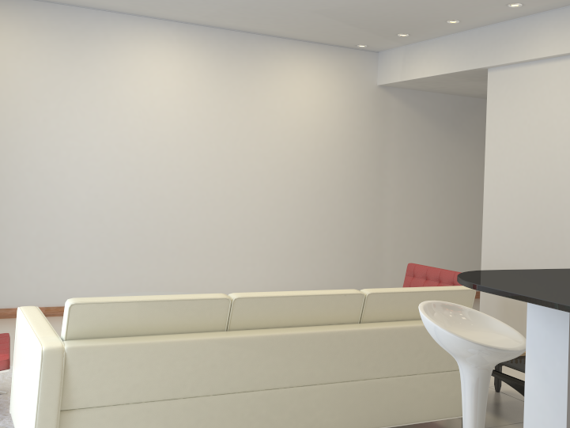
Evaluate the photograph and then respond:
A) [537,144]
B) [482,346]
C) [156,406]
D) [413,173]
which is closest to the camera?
[482,346]

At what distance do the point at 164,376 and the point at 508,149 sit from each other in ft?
15.4

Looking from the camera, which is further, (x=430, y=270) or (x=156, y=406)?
(x=430, y=270)

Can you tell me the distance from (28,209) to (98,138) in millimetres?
991

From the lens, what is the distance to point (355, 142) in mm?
8745

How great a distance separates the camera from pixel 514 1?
6.05m

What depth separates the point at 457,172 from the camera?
9.50 meters

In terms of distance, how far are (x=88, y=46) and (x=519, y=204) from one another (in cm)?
465

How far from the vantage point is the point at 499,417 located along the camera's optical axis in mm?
4815

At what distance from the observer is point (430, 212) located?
30.6 feet

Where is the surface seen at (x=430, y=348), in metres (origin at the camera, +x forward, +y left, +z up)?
(4.06, -0.82, -0.75)

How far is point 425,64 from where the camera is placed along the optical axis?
7950 mm

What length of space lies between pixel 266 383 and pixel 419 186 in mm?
6022

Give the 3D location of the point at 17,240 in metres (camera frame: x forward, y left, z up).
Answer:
(7.07, 2.65, -0.25)

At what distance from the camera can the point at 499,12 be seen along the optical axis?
6472 millimetres

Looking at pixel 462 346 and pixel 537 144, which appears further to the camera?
pixel 537 144

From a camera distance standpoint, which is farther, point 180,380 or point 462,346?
point 180,380

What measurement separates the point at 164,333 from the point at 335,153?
18.0ft

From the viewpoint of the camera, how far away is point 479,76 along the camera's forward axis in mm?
7685

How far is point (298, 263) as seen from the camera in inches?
335

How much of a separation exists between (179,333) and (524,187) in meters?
4.39

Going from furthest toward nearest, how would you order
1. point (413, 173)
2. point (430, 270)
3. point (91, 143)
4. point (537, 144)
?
point (413, 173), point (91, 143), point (537, 144), point (430, 270)

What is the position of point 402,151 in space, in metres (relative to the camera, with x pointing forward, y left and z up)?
(9.08, -1.54, 0.81)
